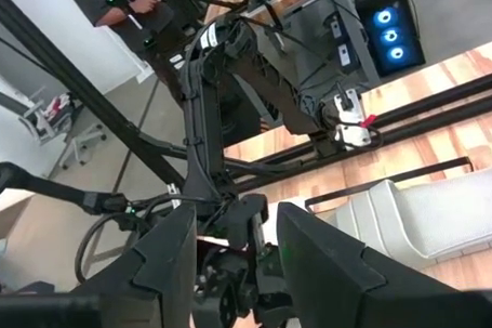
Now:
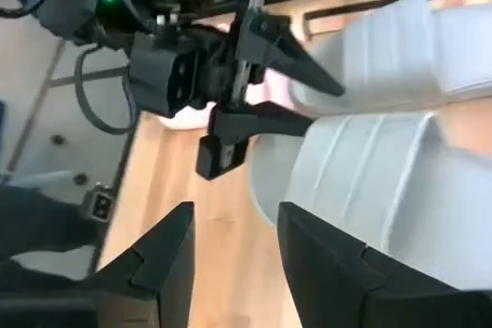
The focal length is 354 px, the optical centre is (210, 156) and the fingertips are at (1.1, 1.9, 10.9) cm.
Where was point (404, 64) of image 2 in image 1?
[387, 241]
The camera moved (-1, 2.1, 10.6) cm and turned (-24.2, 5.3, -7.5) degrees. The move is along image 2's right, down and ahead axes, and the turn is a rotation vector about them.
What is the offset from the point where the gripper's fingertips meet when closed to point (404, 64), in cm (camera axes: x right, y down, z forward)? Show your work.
In image 1: (387, 241)
Lens distortion: small
Without the rotation = (387, 241) rotated by (24.2, -5.3, 7.5) degrees = (342, 108)
Shift in x = 342 - 404 = -62 px
Pixels from centre = 342 - 210 = 132 px
Depth = (focal length × move right - pixels from centre × move ahead) / shift = (354 × (-1) - 132 × 10.6) / (-62) = (-354 - 1399.2) / (-62) = -1753.2 / (-62) = 28.3 cm
Right of the camera ≈ 15.7 cm
Down from the camera ≈ -7.4 cm
Offset = (right, down, depth) - fingertips = (15.7, -7.4, 28.3) - (1.1, 1.9, 10.9) = (14.6, -9.3, 17.4) cm
Would closing now pinch that exact spot? no
